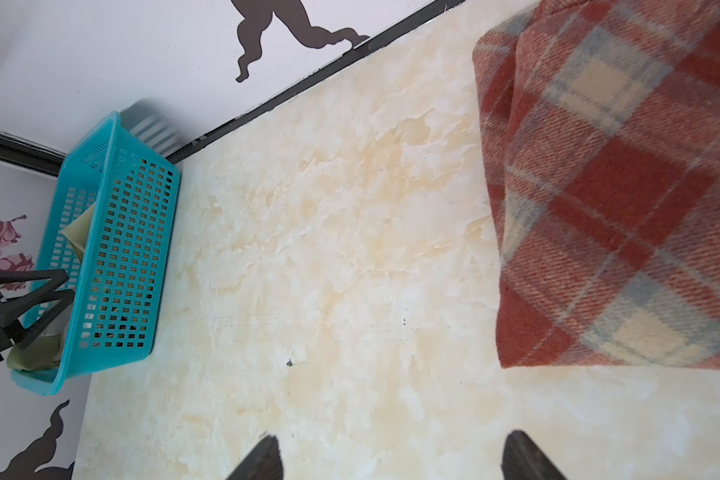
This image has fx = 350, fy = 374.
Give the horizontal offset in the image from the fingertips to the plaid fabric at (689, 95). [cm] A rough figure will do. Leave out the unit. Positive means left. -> -14
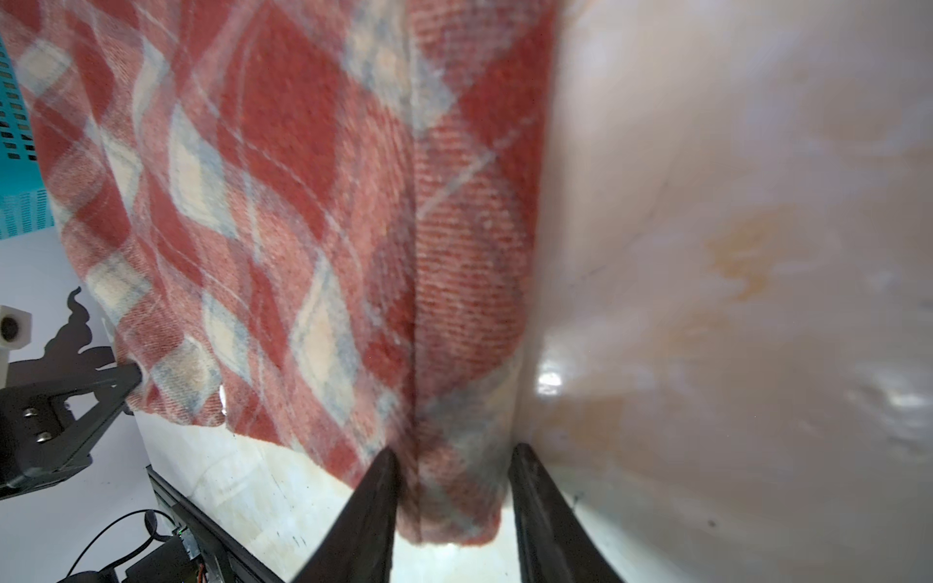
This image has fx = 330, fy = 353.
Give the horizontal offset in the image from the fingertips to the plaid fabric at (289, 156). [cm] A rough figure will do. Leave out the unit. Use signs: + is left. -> 5
